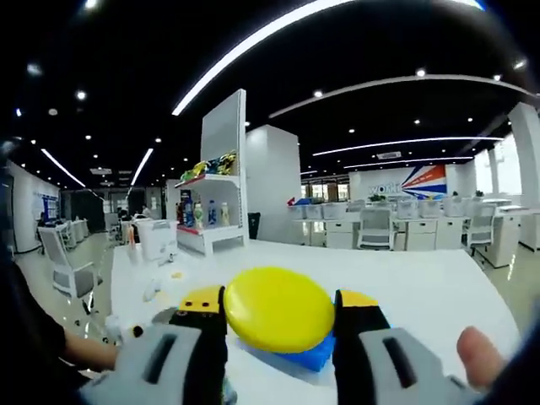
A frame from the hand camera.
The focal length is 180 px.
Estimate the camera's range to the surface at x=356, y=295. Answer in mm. 84
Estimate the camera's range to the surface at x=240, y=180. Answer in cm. 133.8
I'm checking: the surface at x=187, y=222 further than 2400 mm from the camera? No
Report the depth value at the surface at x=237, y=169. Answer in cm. 133.4
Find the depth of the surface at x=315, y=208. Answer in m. 2.765
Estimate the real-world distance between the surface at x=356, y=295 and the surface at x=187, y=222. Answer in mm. 1426
